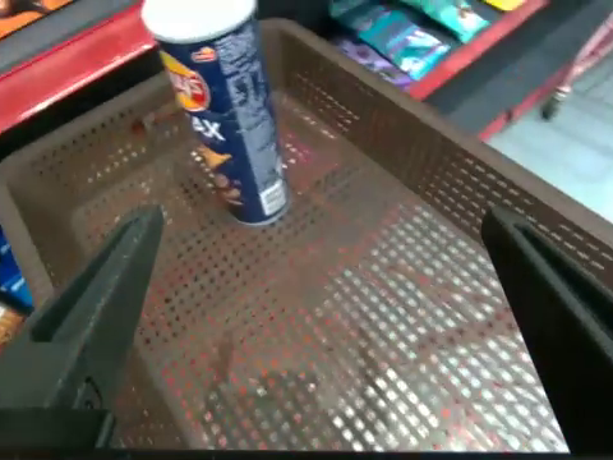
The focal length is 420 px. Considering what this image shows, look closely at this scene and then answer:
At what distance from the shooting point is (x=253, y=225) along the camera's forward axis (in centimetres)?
42.9

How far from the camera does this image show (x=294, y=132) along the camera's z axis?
0.49m

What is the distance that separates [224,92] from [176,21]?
0.172 feet

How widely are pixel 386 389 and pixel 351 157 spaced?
0.812 feet

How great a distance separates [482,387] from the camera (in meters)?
0.34

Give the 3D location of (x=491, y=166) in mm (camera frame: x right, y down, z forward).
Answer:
(157, -54, 358)

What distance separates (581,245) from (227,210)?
1.050 ft

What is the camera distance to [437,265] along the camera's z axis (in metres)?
0.40

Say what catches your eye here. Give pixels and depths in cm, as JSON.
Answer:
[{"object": "white lid", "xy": [199, 19], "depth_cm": 25.3}]

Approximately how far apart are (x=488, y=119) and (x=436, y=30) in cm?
54.3

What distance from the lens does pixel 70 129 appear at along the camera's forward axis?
411 mm

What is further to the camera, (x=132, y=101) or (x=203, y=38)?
(x=132, y=101)

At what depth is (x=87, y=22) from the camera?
0.39 metres

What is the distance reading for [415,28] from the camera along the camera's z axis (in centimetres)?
107.0

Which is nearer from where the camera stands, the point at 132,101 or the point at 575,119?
the point at 132,101

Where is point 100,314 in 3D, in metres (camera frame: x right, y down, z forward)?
(-0.042, 0.017, 0.082)

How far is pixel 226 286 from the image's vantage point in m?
0.40

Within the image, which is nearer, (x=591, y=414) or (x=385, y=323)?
(x=591, y=414)
